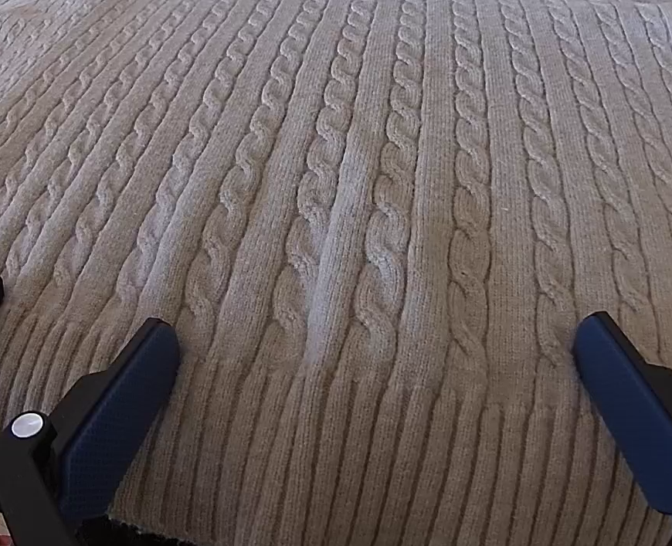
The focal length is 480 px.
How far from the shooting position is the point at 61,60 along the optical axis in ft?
0.67

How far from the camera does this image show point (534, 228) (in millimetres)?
127

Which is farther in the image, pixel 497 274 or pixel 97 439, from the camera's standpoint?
pixel 497 274

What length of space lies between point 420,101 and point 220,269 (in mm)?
95

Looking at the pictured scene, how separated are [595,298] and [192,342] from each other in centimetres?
10.4

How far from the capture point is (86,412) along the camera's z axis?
7.7cm

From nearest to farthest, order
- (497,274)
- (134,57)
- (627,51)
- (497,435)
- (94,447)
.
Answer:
(94,447), (497,435), (497,274), (627,51), (134,57)

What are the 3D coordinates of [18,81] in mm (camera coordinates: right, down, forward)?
(-170, -89, 193)

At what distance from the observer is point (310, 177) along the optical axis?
145mm

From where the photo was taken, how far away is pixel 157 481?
9.7 centimetres

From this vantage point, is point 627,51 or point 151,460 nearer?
point 151,460

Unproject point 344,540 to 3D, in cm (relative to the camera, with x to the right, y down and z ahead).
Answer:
(0.0, 5.6, 8.8)

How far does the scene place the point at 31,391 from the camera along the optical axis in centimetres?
10.7

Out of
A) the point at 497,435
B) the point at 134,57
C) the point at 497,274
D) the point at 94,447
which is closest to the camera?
the point at 94,447

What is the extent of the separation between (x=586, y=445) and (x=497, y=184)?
0.08 metres

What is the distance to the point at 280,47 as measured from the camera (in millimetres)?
195

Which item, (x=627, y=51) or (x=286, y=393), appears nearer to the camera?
(x=286, y=393)

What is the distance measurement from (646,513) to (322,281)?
99mm

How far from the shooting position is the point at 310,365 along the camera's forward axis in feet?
0.36

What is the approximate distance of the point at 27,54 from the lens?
0.21 metres

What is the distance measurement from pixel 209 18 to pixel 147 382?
8.03 inches

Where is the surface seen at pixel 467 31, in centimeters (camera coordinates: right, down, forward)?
(6.1, -11.2, 19.5)

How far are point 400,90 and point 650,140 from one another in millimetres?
99
